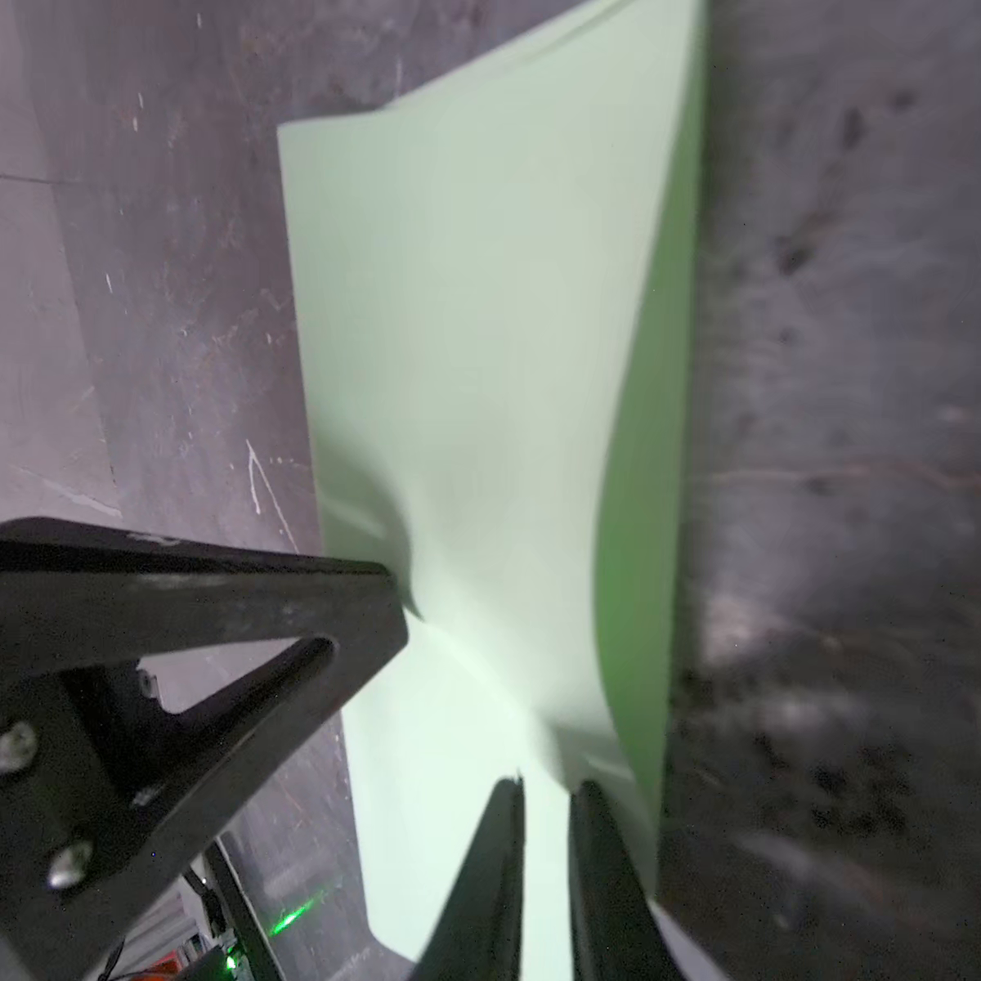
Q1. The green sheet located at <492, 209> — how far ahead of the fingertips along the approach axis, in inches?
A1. roughly 1.1 in

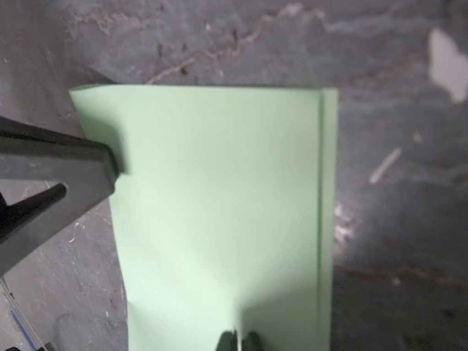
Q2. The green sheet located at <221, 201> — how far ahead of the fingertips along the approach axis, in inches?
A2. roughly 0.4 in

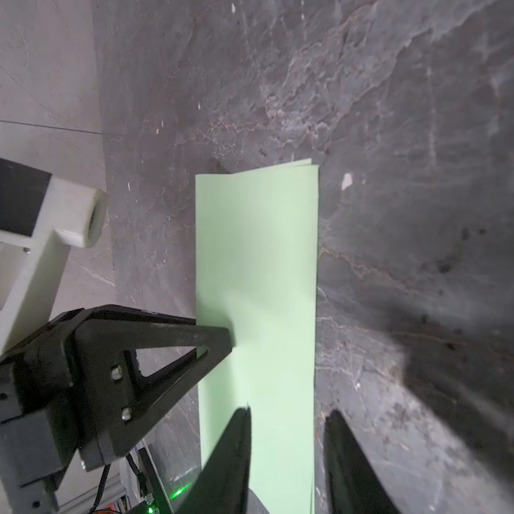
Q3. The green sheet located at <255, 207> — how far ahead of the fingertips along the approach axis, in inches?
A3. roughly 3.5 in

